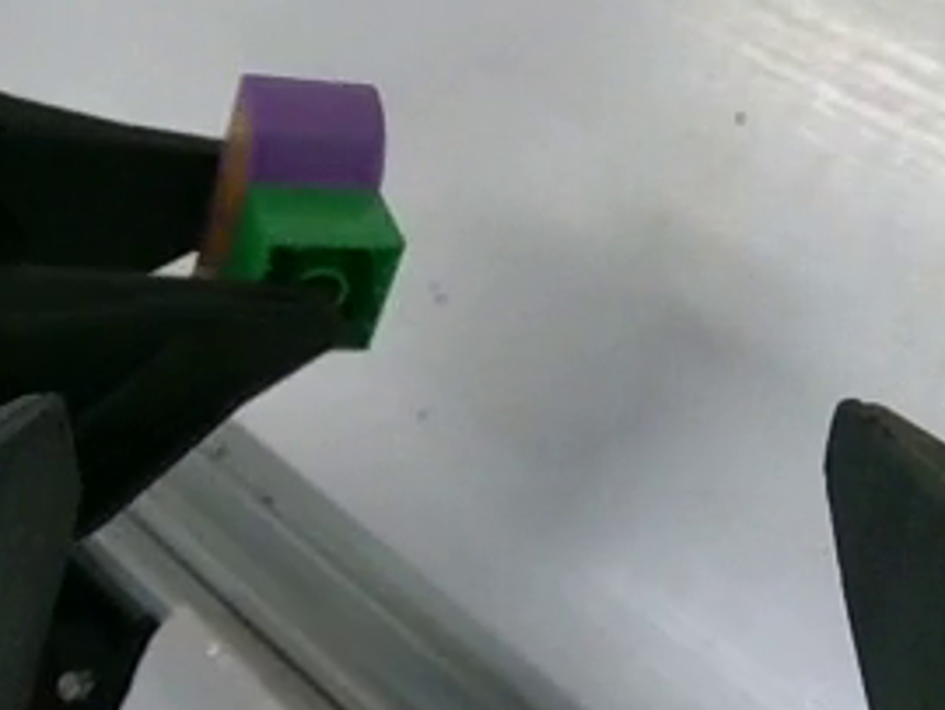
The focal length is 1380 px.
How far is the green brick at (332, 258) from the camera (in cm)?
28.6
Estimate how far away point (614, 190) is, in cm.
41.4
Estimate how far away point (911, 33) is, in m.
0.365
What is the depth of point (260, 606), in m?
0.487
